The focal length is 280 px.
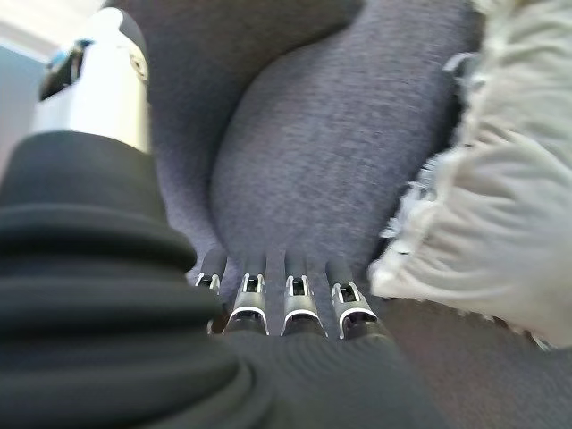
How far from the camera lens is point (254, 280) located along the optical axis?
124 mm

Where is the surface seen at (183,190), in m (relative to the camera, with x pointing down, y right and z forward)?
(-0.013, -0.222, 0.757)

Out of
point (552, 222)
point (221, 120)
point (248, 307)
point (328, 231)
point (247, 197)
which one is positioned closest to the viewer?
point (248, 307)

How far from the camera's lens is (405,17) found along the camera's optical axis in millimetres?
405

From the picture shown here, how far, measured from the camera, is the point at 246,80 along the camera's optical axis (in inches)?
30.98

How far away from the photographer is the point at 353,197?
382 millimetres

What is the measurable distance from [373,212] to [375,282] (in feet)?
0.299

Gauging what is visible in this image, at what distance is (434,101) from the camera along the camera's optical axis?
36.2 cm

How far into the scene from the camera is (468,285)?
11.76 inches

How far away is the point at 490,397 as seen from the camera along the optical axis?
0.503 m

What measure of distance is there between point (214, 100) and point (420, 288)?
0.699 meters

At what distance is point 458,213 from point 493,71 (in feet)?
0.545

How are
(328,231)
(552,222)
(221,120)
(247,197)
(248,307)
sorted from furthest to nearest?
1. (221,120)
2. (247,197)
3. (328,231)
4. (552,222)
5. (248,307)

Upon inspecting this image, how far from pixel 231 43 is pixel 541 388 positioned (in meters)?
0.900

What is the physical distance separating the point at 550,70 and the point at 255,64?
1.935 ft

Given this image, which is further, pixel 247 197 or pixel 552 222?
pixel 247 197

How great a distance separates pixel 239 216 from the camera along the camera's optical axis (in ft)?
1.968

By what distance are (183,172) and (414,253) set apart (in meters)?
0.632

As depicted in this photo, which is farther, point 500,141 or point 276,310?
point 276,310

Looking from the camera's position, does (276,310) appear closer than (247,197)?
Yes

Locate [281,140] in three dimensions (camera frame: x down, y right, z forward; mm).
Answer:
(-107, 33, 541)

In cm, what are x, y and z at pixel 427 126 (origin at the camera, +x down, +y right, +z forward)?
(-9.0, 21.2, 36.8)

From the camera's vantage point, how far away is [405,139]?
1.199 feet
